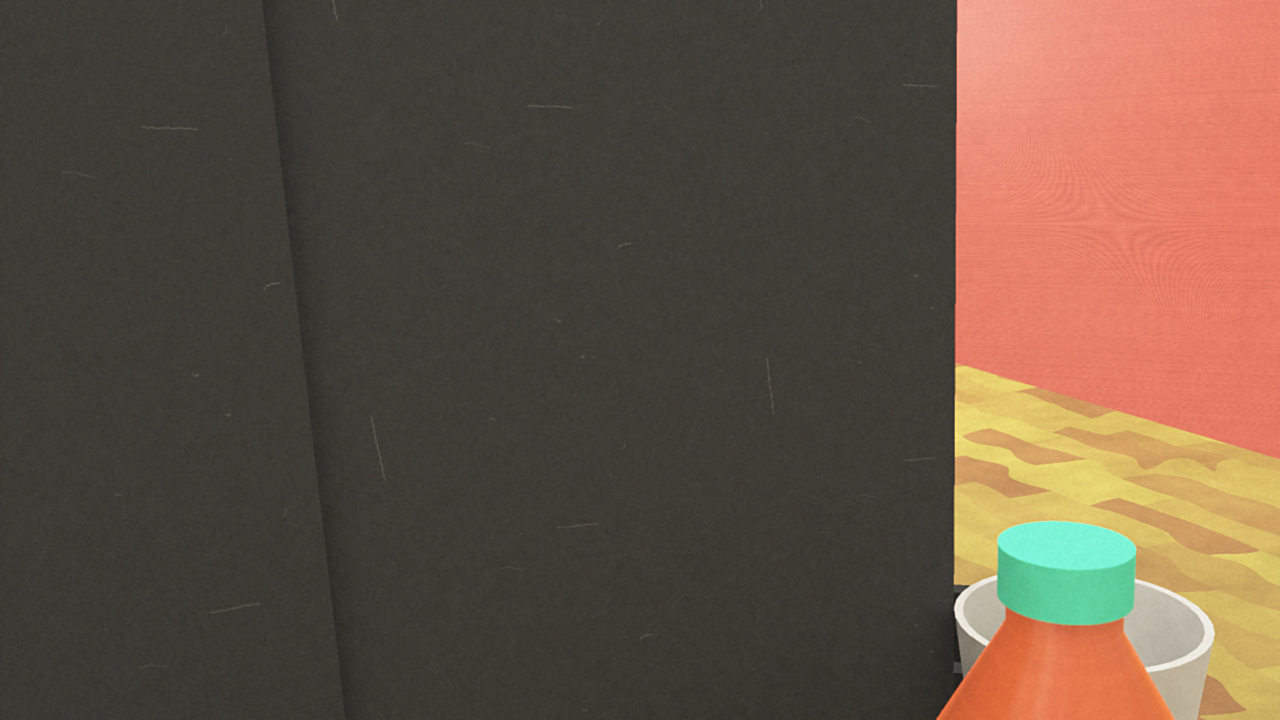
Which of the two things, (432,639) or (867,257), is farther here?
(867,257)

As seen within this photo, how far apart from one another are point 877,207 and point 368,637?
0.215 m

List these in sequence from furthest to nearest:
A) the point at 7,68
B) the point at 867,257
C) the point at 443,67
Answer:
the point at 867,257 > the point at 443,67 > the point at 7,68

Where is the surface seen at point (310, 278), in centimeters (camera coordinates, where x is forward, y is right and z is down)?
(33.4, -9.2, -2.3)

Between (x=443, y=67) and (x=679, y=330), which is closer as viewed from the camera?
(x=443, y=67)

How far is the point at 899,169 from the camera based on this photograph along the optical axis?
403mm

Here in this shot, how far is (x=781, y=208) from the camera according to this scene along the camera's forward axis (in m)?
0.388

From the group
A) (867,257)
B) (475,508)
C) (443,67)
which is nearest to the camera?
(443,67)

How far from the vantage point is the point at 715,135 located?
0.374m

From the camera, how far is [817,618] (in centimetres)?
42.3

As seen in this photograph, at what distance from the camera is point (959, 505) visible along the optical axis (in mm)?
858

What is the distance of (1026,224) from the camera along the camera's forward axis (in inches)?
132.24

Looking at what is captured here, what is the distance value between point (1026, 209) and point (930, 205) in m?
3.122

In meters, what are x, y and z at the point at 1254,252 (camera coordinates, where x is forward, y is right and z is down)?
(3.123, 1.607, -0.281)

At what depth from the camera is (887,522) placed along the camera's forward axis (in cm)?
42.8

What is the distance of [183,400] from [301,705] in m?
0.098

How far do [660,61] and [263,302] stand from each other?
0.451ft

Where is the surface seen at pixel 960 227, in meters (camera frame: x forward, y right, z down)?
(3.441, 0.923, -0.382)

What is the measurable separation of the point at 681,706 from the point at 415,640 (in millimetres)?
98

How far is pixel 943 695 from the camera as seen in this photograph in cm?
45.3

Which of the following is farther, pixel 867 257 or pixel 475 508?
pixel 867 257

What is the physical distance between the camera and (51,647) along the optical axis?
304 millimetres

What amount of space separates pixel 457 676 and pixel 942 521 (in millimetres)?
184
